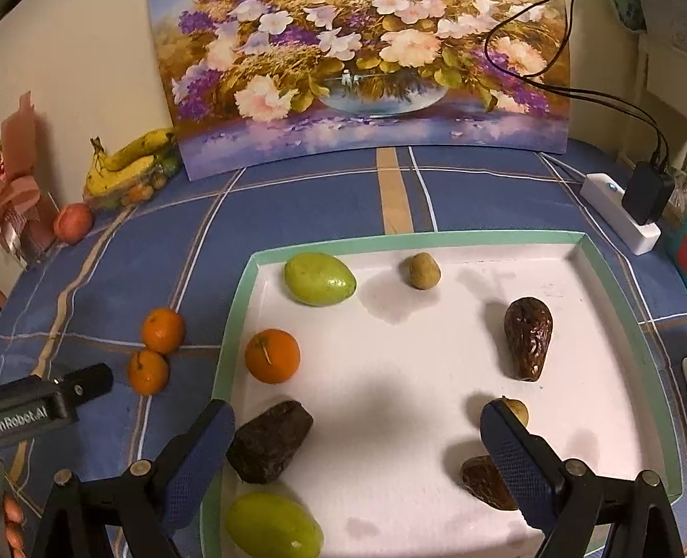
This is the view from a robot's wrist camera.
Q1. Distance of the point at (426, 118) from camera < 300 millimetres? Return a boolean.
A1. False

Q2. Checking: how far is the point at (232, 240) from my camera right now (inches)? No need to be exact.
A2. Approx. 12 inches.

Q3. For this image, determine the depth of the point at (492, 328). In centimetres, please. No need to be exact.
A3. Approx. 20 centimetres.

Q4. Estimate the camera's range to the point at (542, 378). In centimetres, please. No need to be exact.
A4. Approx. 17 centimetres.

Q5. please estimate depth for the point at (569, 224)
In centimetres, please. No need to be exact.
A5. Approx. 26 centimetres.

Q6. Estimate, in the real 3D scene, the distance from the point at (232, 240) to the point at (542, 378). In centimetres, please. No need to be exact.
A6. Approx. 30 centimetres.

